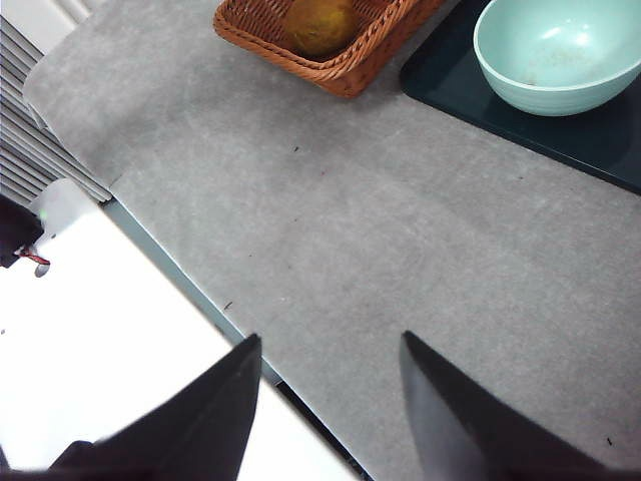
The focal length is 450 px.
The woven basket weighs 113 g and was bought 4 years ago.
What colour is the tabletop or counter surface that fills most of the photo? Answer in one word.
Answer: Grey
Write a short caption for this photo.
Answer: Robot gripper above a kitchen-style counter
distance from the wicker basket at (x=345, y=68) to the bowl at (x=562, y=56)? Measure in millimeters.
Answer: Close to 175 millimetres.
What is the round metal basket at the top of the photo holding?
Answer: It's woven and rectangular, holding a brownish round item.
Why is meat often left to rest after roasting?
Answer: Resting helps the meat hold on to its juices when it is cut.
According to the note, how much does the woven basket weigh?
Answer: The woven basket weighs 113 g.
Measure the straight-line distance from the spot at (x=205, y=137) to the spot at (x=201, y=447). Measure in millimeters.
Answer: The distance is about 431 millimetres.
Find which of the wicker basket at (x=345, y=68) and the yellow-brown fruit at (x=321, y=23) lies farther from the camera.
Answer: My answer is the yellow-brown fruit.
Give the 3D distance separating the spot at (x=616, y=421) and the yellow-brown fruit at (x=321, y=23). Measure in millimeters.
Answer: Straight line: 388 millimetres.
